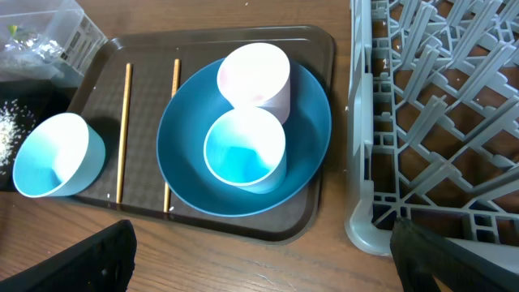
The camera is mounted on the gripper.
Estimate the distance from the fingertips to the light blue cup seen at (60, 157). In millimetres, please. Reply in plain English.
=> Measured at the fingertips, my distance to the light blue cup seen at (60, 157) is 422 mm.
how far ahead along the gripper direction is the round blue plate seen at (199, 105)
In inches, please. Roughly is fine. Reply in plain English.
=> Looking down the gripper's axis, the fingertips are behind the round blue plate seen at (199, 105) by 10 in.
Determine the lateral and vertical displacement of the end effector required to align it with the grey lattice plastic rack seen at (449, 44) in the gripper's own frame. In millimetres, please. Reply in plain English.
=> The in-plane displacement from the gripper axis to the grey lattice plastic rack seen at (449, 44) amounts to 221 mm to the right and 52 mm up.
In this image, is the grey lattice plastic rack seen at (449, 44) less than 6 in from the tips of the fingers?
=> no
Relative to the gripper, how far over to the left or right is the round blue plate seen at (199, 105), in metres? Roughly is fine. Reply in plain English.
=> Relative to the jaws, the side-to-side position of the round blue plate seen at (199, 105) is 0.08 m to the left.
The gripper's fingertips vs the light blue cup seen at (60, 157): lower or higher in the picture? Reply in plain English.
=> In the picture, the gripper's fingertips appear lower than the light blue cup seen at (60, 157).
